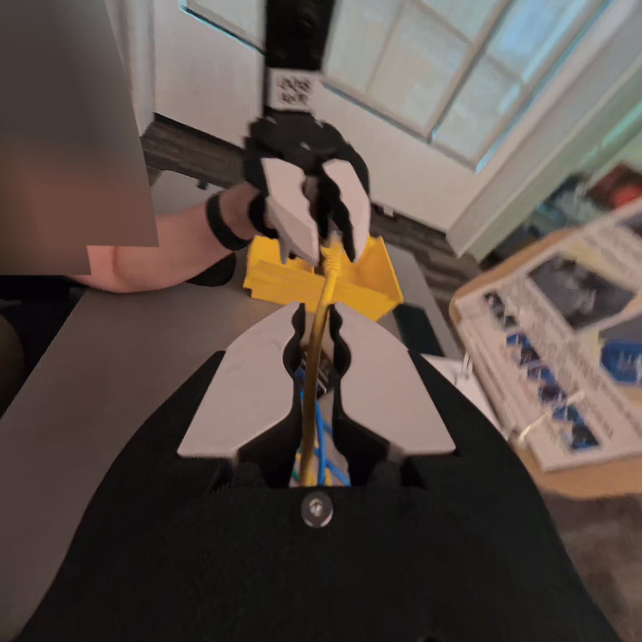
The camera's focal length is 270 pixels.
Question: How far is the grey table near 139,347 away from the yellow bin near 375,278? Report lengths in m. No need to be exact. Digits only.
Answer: 0.47

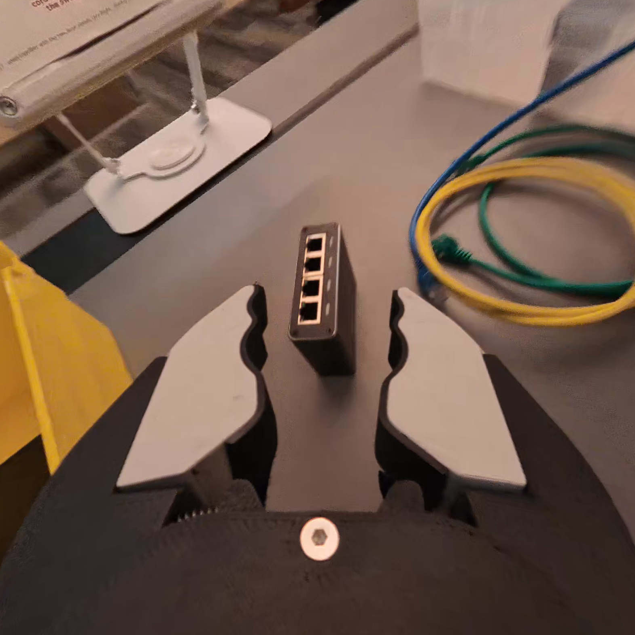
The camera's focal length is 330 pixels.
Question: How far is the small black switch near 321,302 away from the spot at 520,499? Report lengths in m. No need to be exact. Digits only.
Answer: 0.14

